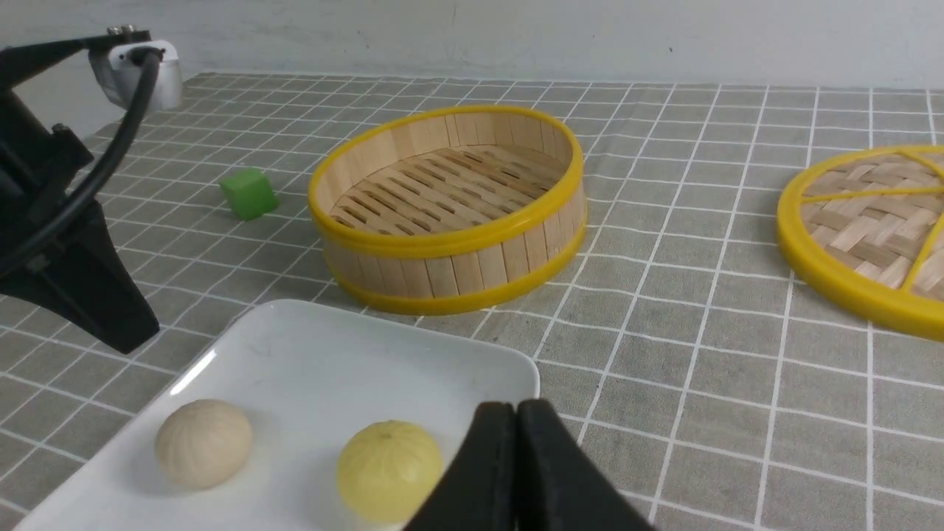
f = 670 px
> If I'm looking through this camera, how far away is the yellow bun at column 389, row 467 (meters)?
It's 0.336 meters away.
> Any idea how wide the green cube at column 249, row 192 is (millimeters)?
44 millimeters
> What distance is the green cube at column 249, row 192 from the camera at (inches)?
It's roughly 24.9 inches from the lens.
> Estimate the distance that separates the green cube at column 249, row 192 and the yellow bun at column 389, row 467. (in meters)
approx 0.385 meters
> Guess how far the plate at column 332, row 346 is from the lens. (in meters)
Estimated at 0.470 meters.
